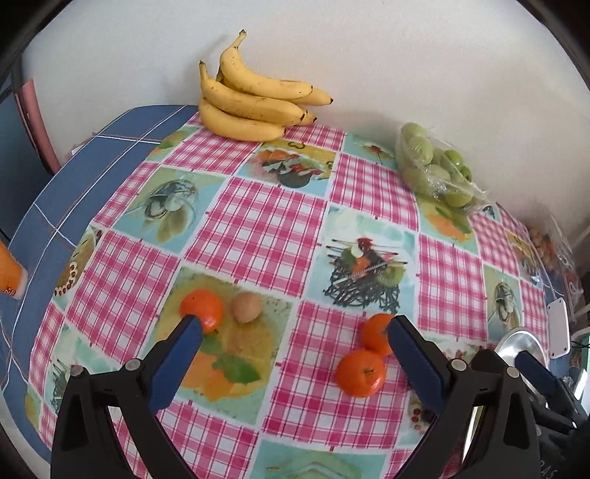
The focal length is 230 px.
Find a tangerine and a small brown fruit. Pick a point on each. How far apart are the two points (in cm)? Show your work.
Tangerine: pixel (202, 308), depth ≈ 16.0 cm
Small brown fruit: pixel (246, 307), depth ≈ 17.4 cm
Difference across the image ≈ 3.3 cm
Depth difference = 17.4 - 16.0 = 1.4 cm
Straight-line distance = √(difference across the image² + depth difference²) = √(3.3² + 1.4²) = 3.6 cm
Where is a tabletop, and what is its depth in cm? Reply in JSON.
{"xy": [266, 228], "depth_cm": 23.8}
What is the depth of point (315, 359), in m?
0.177
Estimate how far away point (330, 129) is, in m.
0.371
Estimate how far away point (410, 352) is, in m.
0.083
